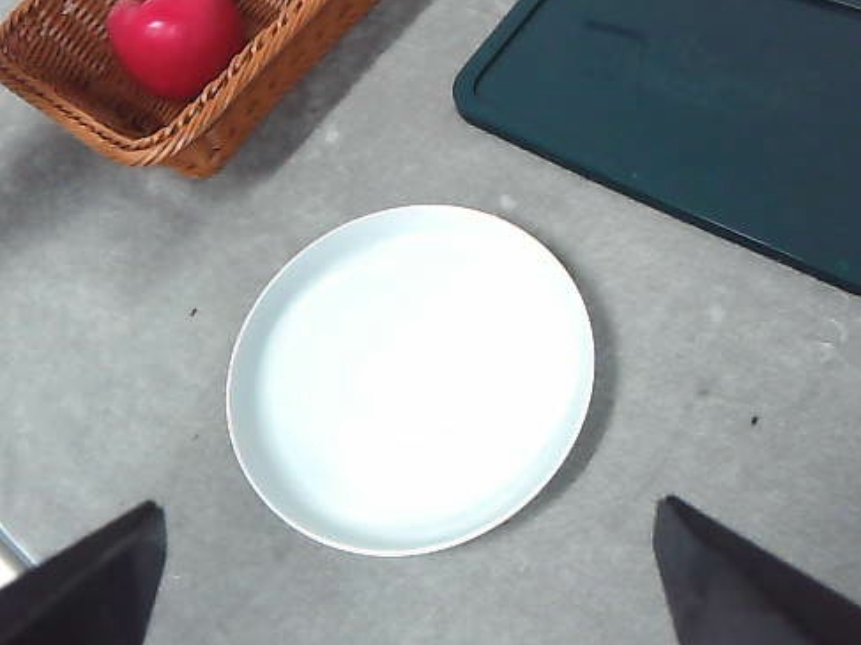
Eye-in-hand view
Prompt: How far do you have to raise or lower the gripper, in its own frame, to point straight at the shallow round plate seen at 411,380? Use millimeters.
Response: 96 down

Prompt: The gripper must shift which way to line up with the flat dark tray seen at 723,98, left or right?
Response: right

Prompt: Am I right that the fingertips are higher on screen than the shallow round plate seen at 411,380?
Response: no

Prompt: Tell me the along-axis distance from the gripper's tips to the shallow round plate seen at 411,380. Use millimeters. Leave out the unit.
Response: 263

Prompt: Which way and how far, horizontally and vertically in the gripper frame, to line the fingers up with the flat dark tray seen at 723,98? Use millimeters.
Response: 168 right, 34 up

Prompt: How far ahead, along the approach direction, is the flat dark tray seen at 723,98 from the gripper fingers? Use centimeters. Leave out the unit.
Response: 34.3

